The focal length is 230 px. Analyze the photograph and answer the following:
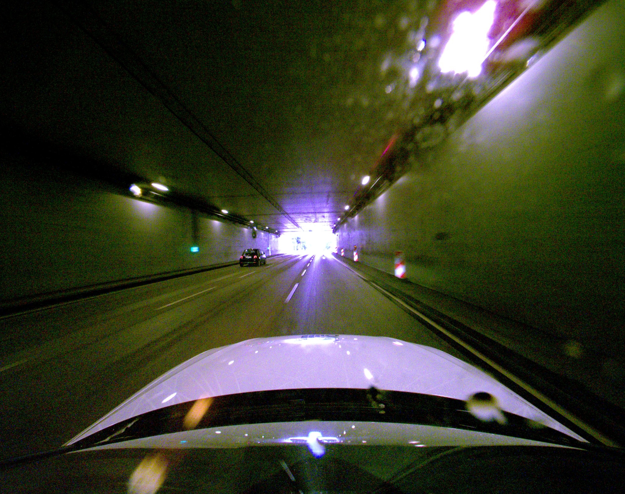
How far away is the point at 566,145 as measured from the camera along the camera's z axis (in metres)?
3.21

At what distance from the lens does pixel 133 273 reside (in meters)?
11.3

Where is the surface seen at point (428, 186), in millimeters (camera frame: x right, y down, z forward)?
(3446, -1808, 7212)

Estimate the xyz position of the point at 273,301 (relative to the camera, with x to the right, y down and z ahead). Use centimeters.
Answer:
(-121, 154, 652)

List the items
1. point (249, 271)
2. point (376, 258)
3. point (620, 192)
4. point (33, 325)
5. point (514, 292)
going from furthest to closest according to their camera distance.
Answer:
point (249, 271) > point (376, 258) > point (33, 325) > point (514, 292) > point (620, 192)

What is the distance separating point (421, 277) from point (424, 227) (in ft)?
5.48

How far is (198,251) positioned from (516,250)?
18.2m

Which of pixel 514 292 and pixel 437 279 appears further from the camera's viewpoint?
pixel 437 279

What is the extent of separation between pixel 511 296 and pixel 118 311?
8.93 metres

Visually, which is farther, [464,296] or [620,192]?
[464,296]

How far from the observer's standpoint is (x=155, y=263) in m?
12.9

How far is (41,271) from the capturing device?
7.56m

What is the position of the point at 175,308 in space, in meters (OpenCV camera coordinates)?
(-3.71, 1.62, 6.12)

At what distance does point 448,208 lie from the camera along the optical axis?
6.19 m

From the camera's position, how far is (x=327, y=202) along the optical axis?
783 inches

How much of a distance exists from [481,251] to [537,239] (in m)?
1.30

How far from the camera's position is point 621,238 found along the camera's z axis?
2.68m

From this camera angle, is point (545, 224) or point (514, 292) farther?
point (514, 292)

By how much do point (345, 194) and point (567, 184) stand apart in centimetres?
1428

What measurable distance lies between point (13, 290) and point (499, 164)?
508 inches

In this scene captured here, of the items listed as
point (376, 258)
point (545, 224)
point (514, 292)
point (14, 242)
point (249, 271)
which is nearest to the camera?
point (545, 224)

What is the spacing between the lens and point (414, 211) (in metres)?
8.38

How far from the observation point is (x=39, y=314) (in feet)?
19.8
